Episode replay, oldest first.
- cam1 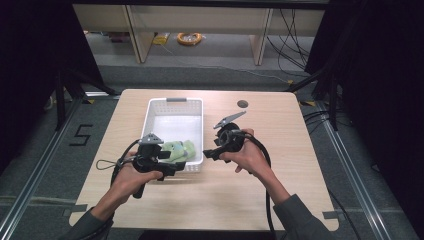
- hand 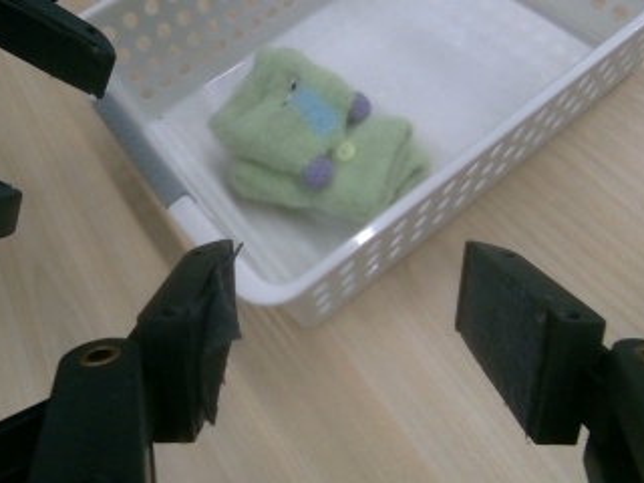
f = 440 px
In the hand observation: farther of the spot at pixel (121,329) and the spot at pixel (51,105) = The spot at pixel (51,105)
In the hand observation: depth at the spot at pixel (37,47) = 15.0cm
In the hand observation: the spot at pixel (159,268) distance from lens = 26.0cm
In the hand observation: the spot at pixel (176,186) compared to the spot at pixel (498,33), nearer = The spot at pixel (176,186)
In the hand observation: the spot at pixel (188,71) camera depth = 29.9cm
